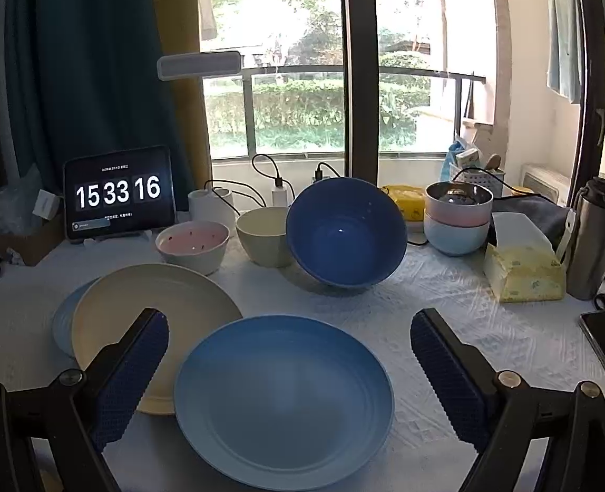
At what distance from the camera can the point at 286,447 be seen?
0.240 m

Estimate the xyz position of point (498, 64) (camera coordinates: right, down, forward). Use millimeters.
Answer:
(1441, -1266, 1756)

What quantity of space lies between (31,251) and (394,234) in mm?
660

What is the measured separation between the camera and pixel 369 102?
0.712m

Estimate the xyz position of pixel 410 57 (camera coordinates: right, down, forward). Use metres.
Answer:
(0.759, -1.268, 1.859)

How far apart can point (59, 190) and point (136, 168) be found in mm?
251

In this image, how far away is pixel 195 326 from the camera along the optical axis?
0.366 meters

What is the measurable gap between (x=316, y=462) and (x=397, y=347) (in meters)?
0.171

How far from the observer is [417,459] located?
0.226 m

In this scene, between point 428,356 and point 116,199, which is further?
point 116,199

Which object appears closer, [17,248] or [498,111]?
[17,248]

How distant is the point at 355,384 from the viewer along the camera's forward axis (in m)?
0.298

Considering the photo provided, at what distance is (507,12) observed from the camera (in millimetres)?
1514

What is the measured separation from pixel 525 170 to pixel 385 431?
2.577m

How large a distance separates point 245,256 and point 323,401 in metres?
0.320

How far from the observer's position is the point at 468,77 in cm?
188.1

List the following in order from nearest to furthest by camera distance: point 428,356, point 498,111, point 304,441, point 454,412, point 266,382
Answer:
point 454,412, point 428,356, point 304,441, point 266,382, point 498,111

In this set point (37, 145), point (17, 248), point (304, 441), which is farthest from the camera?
point (37, 145)

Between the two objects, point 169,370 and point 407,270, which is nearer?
point 169,370

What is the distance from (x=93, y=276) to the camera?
18.70 inches

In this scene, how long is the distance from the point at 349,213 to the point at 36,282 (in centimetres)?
57.0

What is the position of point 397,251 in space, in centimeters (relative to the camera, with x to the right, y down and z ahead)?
(13.3, 0.9, 44.2)

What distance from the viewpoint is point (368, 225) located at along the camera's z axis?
0.498 meters
